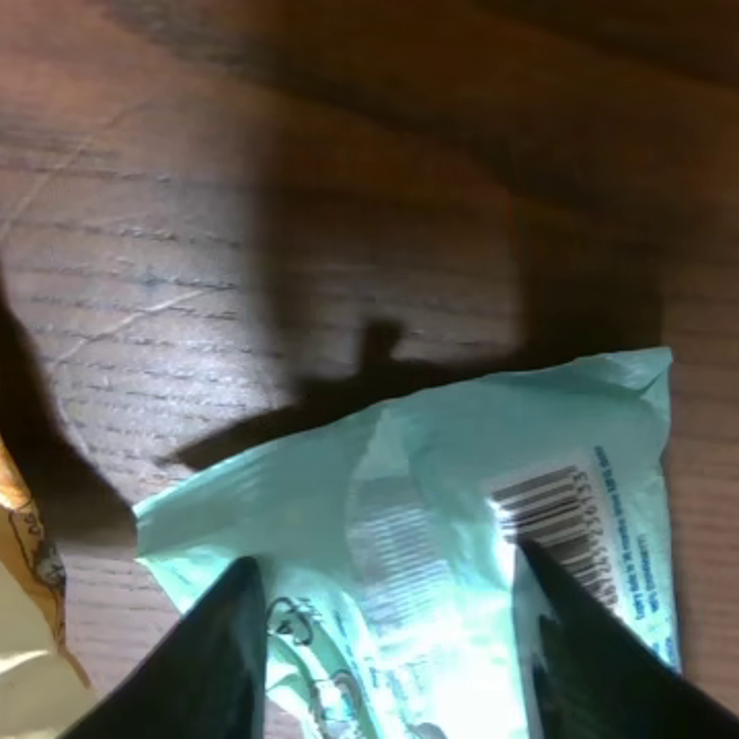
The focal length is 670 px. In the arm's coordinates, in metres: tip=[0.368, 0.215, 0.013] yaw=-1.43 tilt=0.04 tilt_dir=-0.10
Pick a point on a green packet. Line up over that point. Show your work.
Green packet: at (378, 506)
Going straight down, the gripper lands at: (368, 601)
Offset right in the image ≈ 0.002 m
Offset up in the image ≈ 0.013 m
Image right, in the arm's axes = (cos(yaw), sin(yaw)) = (cos(-1.43), sin(-1.43)) = (0.140, -0.990)
Image up, in the arm's axes = (-sin(yaw), cos(yaw)) = (0.990, 0.140)
Move = offset right · image right + offset up · image up = 0.002 · (0.140, -0.990) + 0.013 · (0.990, 0.140) = (0.013, 0.000) m
Target = tip + move = (0.368, 0.215) + (0.013, 0.000) = (0.381, 0.215) m
Length of the move = √(0.013² + 0.000²) = 0.013 m
Lined up before moving (within 0.02 m)? 0.013 < 0.02, so yes
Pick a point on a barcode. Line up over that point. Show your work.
Barcode: at (547, 510)
Going straight down, the gripper lands at: (368, 601)
Offset right in the image ≈ 0.026 m
Offset up in the image ≈ 0.013 m
Image right, in the arm's axes = (cos(yaw), sin(yaw)) = (cos(-1.43), sin(-1.43)) = (0.140, -0.990)
Image up, in the arm's axes = (-sin(yaw), cos(yaw)) = (0.990, 0.140)
Move = offset right · image right + offset up · image up = 0.026 · (0.140, -0.990) + 0.013 · (0.990, 0.140) = (0.017, -0.024) m
Target = tip + move = (0.368, 0.215) + (0.017, -0.024) = (0.385, 0.191) m
Length of the move = √(0.017² + (-0.024)²) = 0.029 m
Lined up before moving (within 0.02 m)? 0.029 ≥ 0.02, so no
